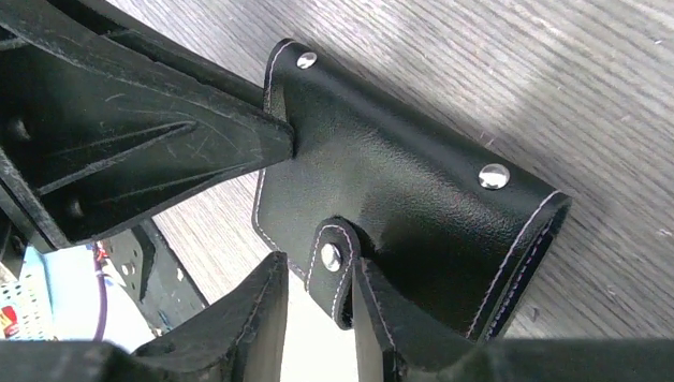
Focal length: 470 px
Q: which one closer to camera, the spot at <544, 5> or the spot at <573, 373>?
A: the spot at <573, 373>
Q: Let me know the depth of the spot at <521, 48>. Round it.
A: approximately 11 cm
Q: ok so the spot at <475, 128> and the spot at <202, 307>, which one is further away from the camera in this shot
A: the spot at <202, 307>
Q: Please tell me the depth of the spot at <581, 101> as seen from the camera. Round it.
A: approximately 10 cm
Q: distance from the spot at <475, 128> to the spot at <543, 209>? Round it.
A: approximately 3 cm
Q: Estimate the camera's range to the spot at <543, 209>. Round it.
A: approximately 10 cm
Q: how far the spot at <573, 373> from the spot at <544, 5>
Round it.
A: approximately 9 cm
